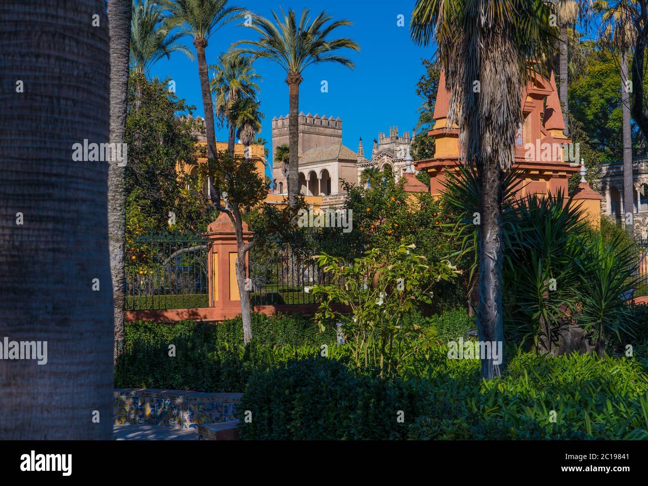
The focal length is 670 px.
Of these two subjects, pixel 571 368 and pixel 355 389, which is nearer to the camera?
pixel 355 389

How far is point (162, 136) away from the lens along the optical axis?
25.0 metres

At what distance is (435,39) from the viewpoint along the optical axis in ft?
29.5

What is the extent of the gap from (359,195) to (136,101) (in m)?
12.5

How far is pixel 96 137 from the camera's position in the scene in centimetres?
369

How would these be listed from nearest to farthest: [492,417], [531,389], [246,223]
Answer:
[492,417]
[531,389]
[246,223]

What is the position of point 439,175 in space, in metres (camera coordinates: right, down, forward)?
(2.96, -1.72, 17.10)

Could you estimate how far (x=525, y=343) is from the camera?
1053 cm

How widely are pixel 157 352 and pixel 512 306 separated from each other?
5.59 m

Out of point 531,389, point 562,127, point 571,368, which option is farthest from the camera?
point 562,127

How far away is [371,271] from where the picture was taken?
9.96 meters

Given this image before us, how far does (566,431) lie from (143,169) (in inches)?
851

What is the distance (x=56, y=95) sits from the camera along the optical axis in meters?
3.47

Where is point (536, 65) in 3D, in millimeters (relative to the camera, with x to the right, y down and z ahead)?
(3000, -2508, 9441)

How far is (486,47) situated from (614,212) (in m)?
51.3

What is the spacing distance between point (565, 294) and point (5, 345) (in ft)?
29.9

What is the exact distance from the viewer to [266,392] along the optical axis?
6.34 meters

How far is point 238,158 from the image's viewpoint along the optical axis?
12073 mm

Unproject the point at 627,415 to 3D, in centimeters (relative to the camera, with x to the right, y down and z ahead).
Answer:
(271, 154, 595)

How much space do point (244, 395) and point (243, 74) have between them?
35.5 metres

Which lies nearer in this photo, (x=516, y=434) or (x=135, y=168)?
(x=516, y=434)

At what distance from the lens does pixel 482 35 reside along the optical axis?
8.42 m

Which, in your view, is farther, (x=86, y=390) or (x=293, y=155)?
(x=293, y=155)
